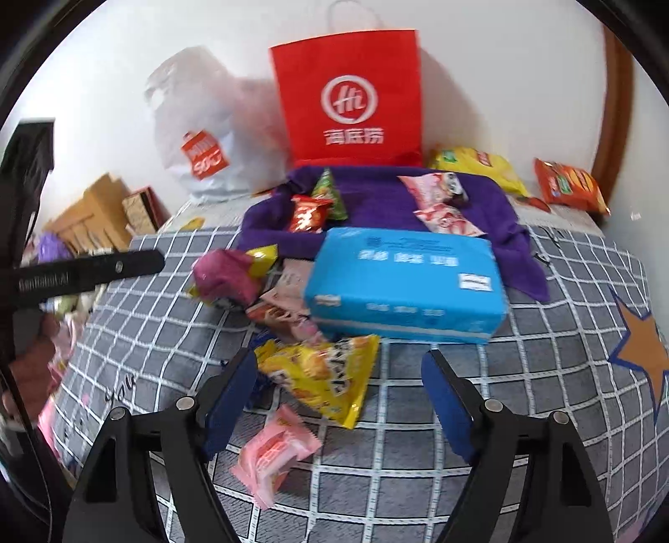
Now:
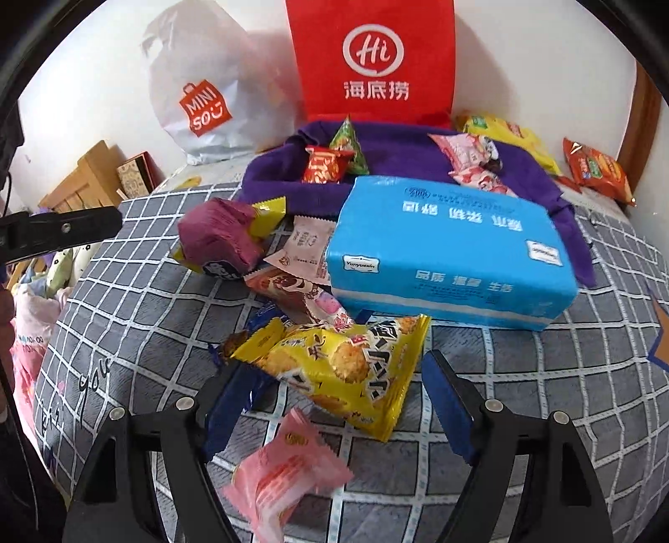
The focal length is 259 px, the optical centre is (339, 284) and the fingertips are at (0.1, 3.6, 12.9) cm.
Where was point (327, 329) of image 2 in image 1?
[304, 346]
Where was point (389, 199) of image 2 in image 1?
[351, 249]
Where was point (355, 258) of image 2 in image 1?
[323, 296]
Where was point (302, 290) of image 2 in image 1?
[289, 319]
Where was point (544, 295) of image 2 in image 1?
[475, 315]
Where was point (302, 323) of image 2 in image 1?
[289, 343]
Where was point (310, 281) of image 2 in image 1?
[295, 312]
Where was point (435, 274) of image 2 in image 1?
[381, 305]
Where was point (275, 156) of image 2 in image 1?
[268, 205]
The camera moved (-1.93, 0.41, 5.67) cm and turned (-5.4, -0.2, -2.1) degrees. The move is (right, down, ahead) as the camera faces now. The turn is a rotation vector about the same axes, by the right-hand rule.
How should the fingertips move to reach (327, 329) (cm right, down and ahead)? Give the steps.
Same point in image 1: (304, 346)
Lens distortion: too large to triangulate
Depth by eye ≈ 11.2 cm
Right of the camera = (x − centre x) × depth / focal length = (327 − 339) × 11.2 / 259 = -0.5 cm
Down from the camera = (y − centre y) × depth / focal length = (329 − 284) × 11.2 / 259 = 1.9 cm
Offset = (right, down, depth) − fingertips = (-0.5, 1.9, 11.2) − (0.1, 3.6, 12.9) = (-0.6, -1.7, -1.7) cm
Between the fingers? no
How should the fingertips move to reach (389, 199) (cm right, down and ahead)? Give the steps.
Same point in image 1: (351, 249)
Lens distortion: too large to triangulate
Depth by eye ≈ 15.3 cm
Right of the camera ≈ 3.1 cm
Down from the camera ≈ -5.3 cm
Offset = (right, down, depth) − fingertips = (3.1, -5.3, 15.3) − (0.1, 3.6, 12.9) = (3.0, -8.9, 2.4) cm
Between the fingers? no
